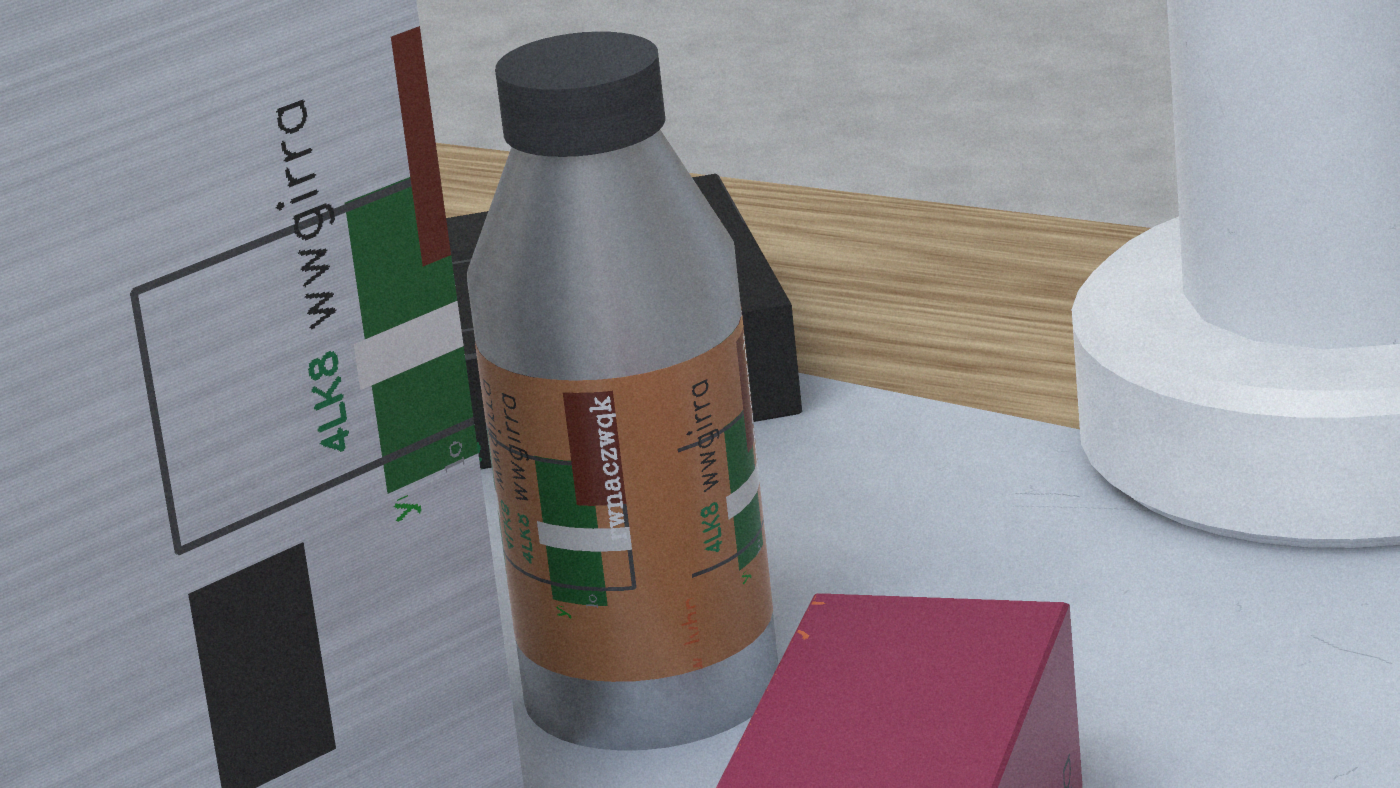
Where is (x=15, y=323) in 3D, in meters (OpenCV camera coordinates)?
(-0.107, -0.011, 0.637)

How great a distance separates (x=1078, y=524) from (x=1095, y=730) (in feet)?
0.283

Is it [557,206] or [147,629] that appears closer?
[147,629]

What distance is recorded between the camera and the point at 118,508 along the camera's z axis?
66.0 centimetres

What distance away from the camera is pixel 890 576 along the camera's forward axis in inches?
32.60

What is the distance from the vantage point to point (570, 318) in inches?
28.99

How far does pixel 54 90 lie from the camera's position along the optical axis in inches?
24.85

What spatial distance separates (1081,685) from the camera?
30.66 inches

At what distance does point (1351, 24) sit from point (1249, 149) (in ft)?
0.113

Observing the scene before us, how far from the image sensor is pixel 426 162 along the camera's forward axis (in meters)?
0.684

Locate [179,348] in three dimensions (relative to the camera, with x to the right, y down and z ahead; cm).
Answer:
(-8.5, -0.7, 66.0)

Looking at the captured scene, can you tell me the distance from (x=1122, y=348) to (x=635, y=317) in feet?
0.455

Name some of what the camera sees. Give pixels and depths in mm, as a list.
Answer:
- bottle (618, 411): 744 mm

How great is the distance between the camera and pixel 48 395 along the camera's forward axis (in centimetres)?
64.5

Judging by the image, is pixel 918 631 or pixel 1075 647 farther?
pixel 1075 647

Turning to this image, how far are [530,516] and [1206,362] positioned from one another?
0.151 metres

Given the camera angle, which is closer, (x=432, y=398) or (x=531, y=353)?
(x=432, y=398)

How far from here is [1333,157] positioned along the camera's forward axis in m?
0.806
